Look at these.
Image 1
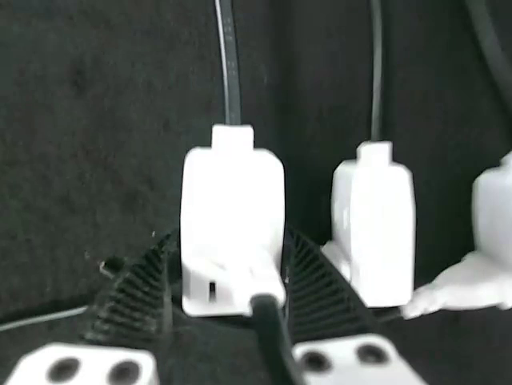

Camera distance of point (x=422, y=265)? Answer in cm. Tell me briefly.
About 15.6 centimetres.
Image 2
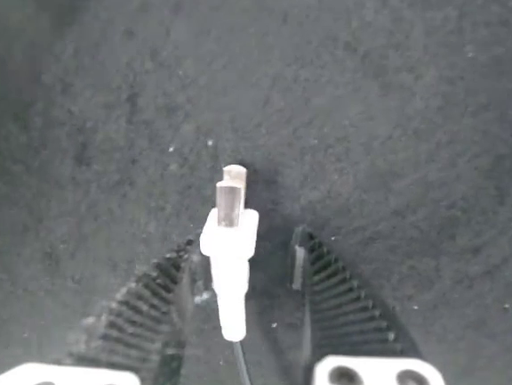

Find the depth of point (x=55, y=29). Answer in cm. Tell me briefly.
Approximately 10.1 centimetres.
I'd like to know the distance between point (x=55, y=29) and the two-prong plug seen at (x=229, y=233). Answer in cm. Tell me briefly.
I'd say 6.8 centimetres.
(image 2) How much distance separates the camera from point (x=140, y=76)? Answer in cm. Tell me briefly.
I'd estimate 10.6 centimetres.
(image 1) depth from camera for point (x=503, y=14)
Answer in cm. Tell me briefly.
Roughly 13.5 centimetres.
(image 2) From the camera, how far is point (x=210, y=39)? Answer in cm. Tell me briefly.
The depth is 10.3 centimetres.
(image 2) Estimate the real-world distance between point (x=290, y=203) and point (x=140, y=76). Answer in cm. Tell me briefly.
The distance is about 5.5 centimetres.
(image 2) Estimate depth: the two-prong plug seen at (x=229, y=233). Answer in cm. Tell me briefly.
Close to 10.6 centimetres.
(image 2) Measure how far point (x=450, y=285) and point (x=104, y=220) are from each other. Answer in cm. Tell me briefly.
They're about 11.2 centimetres apart.
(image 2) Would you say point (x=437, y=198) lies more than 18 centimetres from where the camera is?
nope
